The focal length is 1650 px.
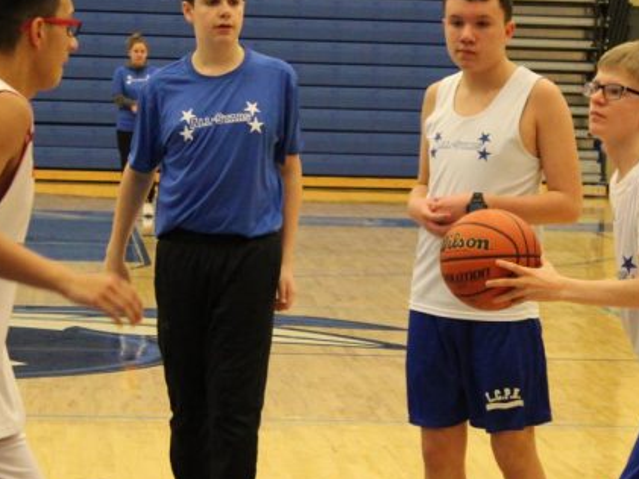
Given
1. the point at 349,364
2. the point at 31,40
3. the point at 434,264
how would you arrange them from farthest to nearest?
the point at 349,364, the point at 434,264, the point at 31,40

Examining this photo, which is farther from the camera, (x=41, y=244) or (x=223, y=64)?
(x=41, y=244)

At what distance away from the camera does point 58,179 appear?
1993cm

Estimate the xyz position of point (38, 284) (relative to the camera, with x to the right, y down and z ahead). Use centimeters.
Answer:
(-51, 8, 300)

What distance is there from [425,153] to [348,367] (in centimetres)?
392

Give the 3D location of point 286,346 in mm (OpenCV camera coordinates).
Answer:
(-186, 597, 9265)

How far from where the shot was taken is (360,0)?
20.5 m

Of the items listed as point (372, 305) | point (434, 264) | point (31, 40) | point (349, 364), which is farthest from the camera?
point (372, 305)

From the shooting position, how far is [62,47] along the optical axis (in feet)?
11.2

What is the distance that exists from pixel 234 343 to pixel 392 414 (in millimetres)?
2640

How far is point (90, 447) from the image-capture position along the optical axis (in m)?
6.58

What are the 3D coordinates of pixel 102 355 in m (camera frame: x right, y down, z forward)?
(-1.15, 0.61, 8.80)

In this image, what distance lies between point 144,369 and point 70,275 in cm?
543

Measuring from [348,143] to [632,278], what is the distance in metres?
16.6

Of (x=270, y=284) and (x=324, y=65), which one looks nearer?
(x=270, y=284)

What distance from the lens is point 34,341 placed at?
9165mm

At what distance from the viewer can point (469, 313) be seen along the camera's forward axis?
4.46 meters

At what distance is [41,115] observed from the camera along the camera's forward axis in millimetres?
20047

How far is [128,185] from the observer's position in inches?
198

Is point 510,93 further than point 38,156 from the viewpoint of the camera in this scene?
No

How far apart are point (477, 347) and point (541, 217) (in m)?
0.39

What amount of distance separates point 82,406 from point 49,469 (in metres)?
1.18

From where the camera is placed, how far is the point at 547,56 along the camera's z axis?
21.0 metres
